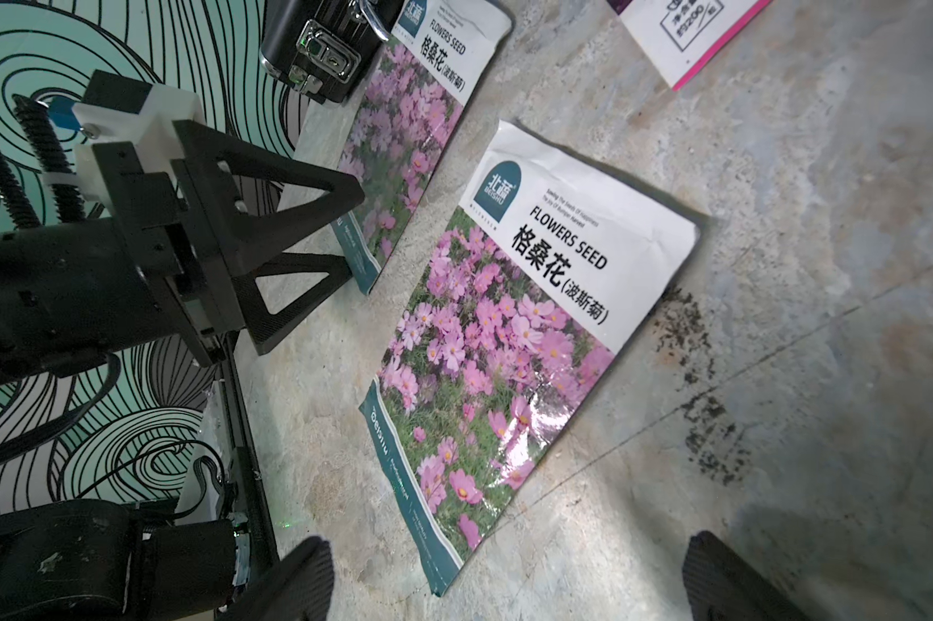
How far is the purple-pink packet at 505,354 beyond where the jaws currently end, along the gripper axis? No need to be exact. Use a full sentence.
The fingertips would draw even with the purple-pink packet at 505,354 after a forward move of 7 centimeters.

